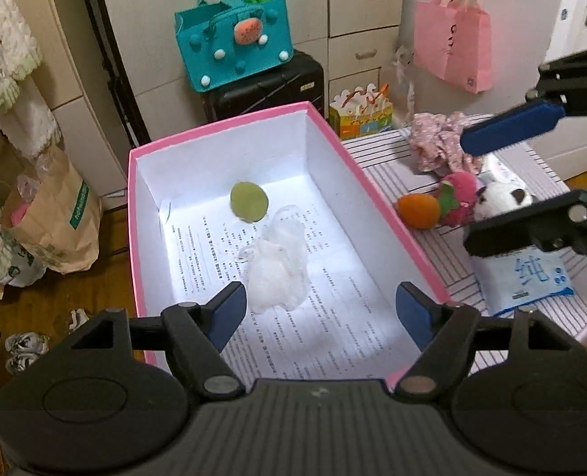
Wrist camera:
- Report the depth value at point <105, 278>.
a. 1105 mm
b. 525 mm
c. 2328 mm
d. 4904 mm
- a. 1105 mm
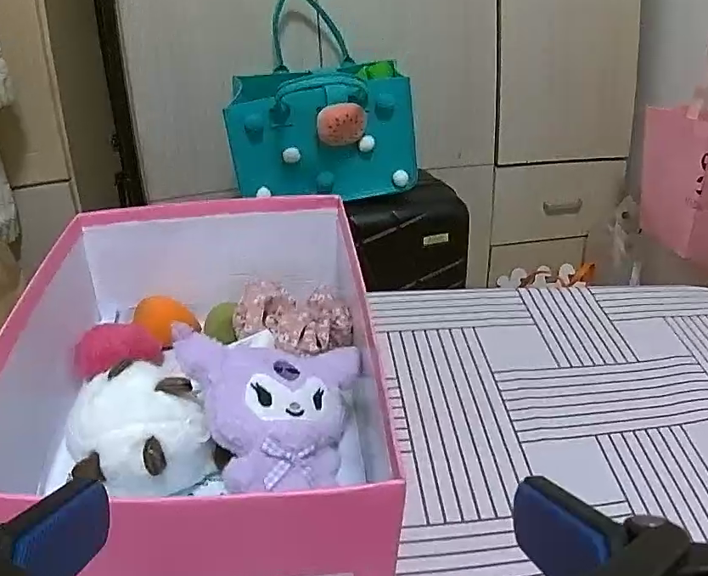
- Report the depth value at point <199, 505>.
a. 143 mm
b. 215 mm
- b. 215 mm
